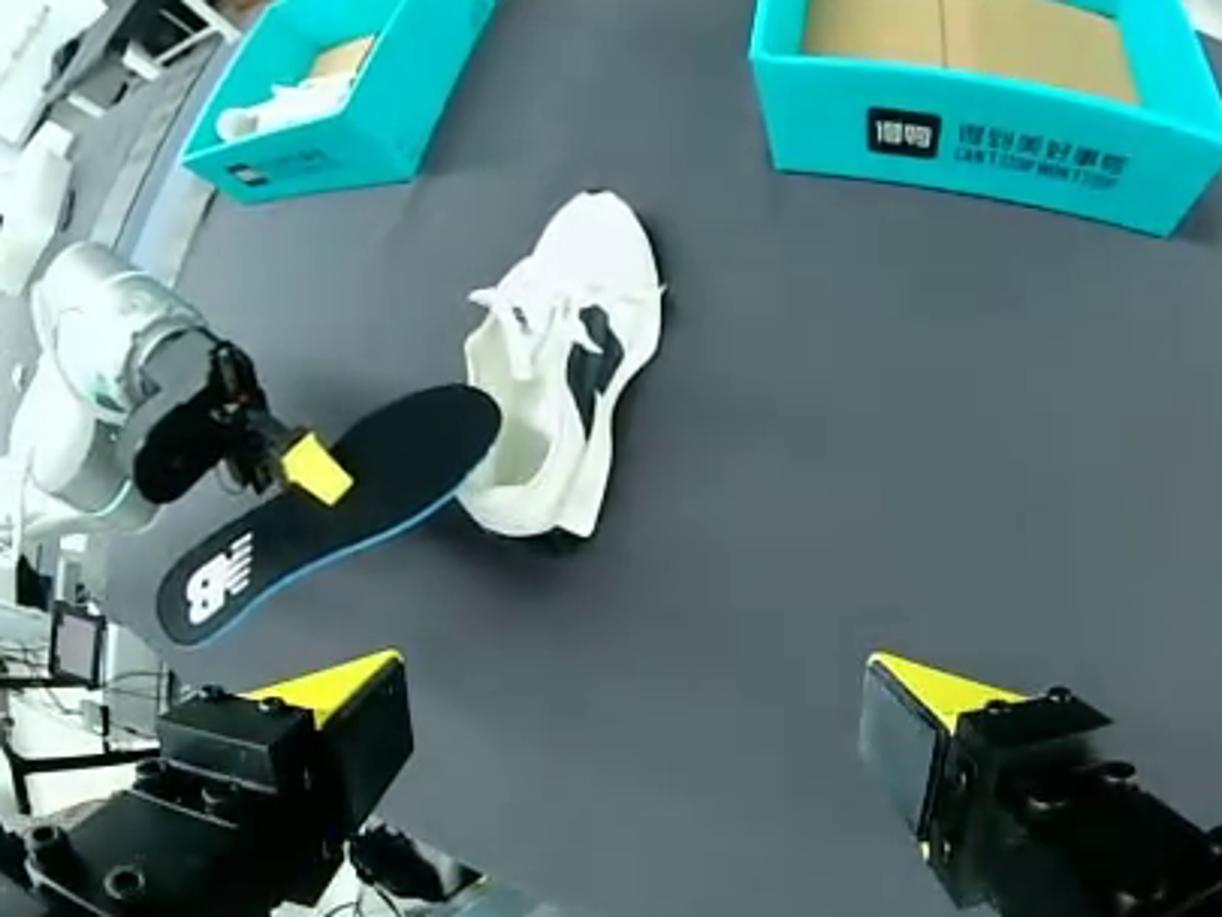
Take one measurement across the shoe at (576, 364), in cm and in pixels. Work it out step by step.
Real size: about 13.8 cm
Opposite edges: (465, 359), (643, 367)
Apparent size = sqrt((643 - 465)^2 + (367 - 359)^2) = 178 px
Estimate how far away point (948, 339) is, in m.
0.44
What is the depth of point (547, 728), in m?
0.47
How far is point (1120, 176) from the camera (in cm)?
35.2
